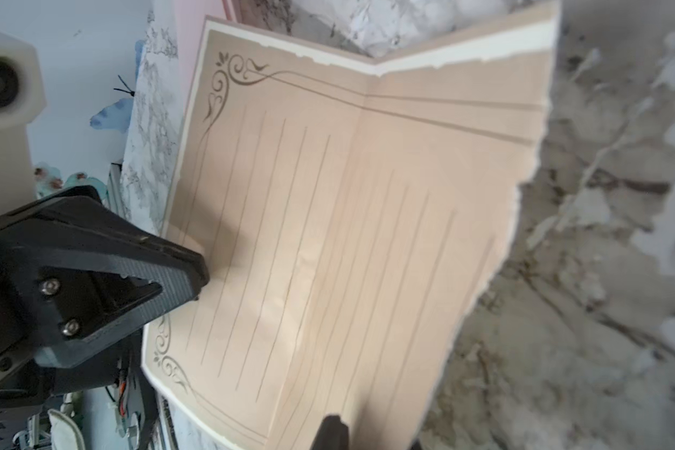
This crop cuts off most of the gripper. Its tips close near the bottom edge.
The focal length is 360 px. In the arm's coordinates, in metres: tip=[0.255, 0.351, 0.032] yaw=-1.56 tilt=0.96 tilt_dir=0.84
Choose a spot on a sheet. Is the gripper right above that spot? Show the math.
Sheet: pixel (337, 223)
Where the gripper would land: (418, 412)
Error right in the image ≈ -0.028 m
Error up in the image ≈ 0.057 m
Image right, in the arm's axes = (cos(yaw), sin(yaw)) = (cos(-1.56), sin(-1.56)) = (0.011, -1.000)
Image up, in the arm's axes = (-sin(yaw), cos(yaw)) = (1.000, 0.011)
Move = error right × image right + error up × image up = -0.028 × (0.011, -1.000) + 0.057 × (1.000, 0.011) = (0.057, 0.029) m
New position = tip + move = (0.255, 0.351) + (0.057, 0.029) = (0.312, 0.380) m
Length of the move = √(0.057² + 0.029²) = 0.064 m
Lined up (within 0.02 m)? 0.064 ≥ 0.02, so no
